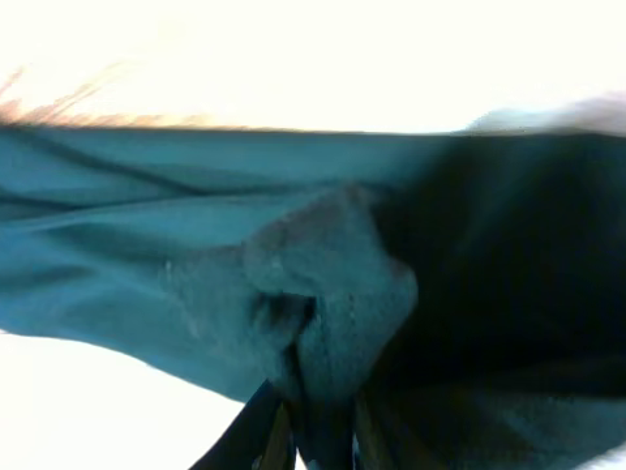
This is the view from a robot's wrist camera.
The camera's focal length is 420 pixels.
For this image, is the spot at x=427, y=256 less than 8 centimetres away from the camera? Nope
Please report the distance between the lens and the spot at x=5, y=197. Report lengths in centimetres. 26.4 centimetres
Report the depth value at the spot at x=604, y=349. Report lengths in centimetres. 16.0 centimetres
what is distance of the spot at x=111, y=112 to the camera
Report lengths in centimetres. 22.4 centimetres
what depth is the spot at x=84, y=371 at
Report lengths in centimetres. 30.7 centimetres
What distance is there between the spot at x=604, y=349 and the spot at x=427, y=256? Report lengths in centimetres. 7.5 centimetres
